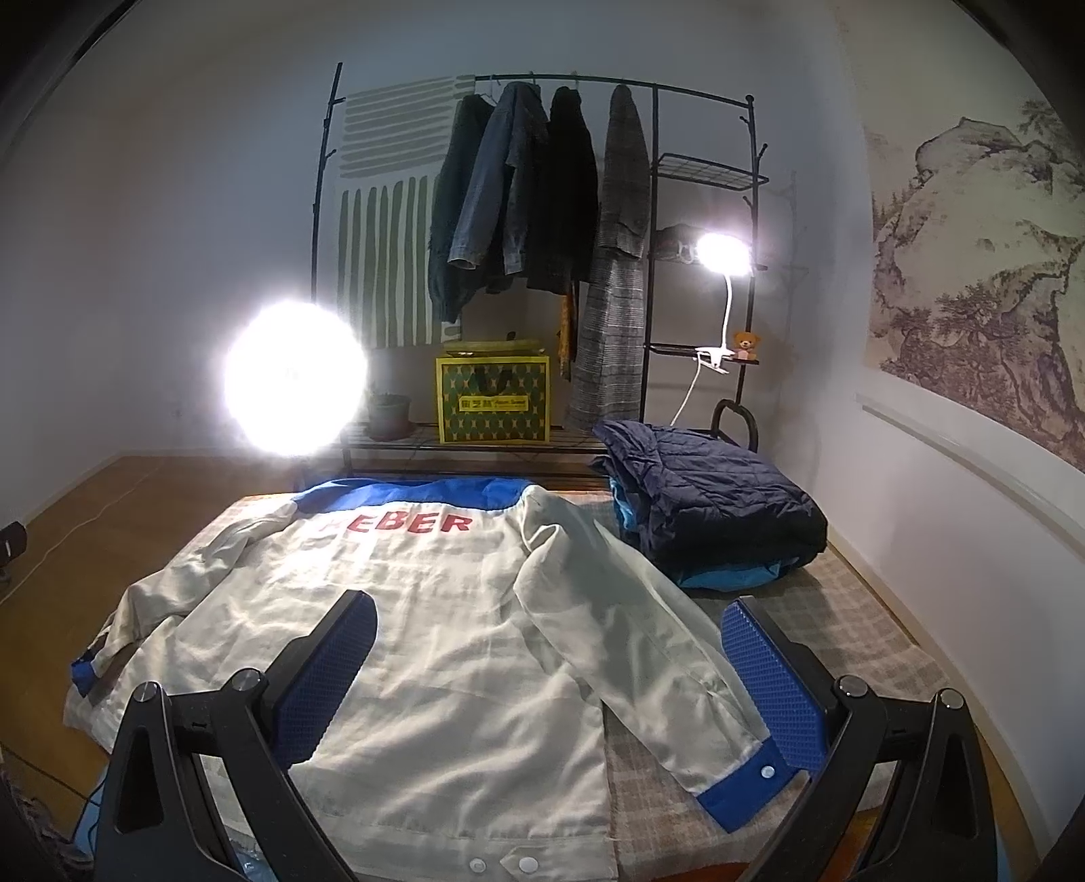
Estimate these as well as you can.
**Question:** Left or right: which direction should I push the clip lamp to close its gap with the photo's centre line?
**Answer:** Left.

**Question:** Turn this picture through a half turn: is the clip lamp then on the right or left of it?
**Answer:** Left.

